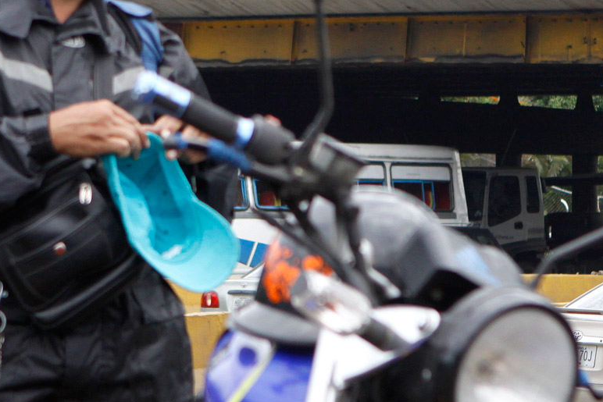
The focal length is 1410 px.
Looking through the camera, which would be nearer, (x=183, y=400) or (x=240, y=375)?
(x=240, y=375)

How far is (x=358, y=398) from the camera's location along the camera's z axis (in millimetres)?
2036

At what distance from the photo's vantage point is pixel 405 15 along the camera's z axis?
24.1 metres

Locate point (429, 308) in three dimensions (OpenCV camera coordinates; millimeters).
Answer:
(193, 163, 2141)

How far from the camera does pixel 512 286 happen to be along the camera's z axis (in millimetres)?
2088

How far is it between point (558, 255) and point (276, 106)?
31.6 meters

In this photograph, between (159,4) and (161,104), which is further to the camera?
(159,4)

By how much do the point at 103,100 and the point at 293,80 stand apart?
28842 mm

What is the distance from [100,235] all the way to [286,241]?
45 centimetres

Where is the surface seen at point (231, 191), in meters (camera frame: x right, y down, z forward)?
(-0.14, -0.02, 2.89)

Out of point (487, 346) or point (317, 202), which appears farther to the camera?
point (317, 202)

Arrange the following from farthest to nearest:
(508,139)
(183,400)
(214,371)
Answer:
(508,139), (183,400), (214,371)

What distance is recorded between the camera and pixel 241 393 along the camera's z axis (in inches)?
85.0

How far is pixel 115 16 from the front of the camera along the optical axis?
2.89 meters

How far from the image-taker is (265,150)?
2.08m

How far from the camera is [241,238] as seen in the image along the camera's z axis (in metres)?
19.0

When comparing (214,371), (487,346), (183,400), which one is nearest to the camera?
(487,346)

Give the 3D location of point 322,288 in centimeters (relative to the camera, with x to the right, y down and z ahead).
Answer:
(3, 12, 193)

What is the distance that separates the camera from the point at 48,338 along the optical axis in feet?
8.54

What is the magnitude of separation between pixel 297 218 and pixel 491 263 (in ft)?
1.17

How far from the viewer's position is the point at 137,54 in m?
2.85

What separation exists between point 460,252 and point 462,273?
2.2 inches

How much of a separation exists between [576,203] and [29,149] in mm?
39786
